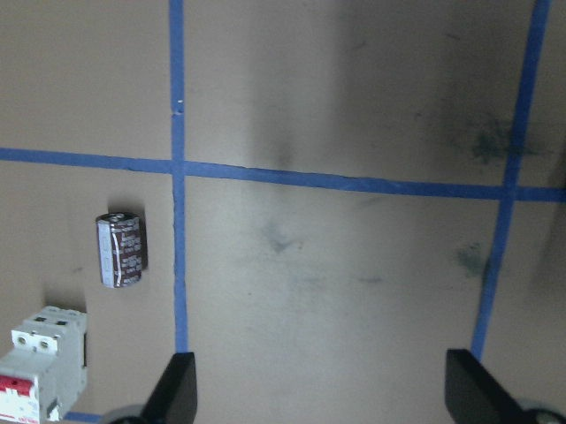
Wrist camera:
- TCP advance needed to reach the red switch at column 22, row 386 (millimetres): 119
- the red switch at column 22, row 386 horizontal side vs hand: left
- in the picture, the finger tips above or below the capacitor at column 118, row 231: below
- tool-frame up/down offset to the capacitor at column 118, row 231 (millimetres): 30 up
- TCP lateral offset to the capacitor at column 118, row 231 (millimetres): 132 to the left
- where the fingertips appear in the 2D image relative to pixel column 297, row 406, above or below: above
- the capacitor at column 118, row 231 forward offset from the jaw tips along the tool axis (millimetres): 138
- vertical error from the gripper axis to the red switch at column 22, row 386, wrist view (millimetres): 77 down
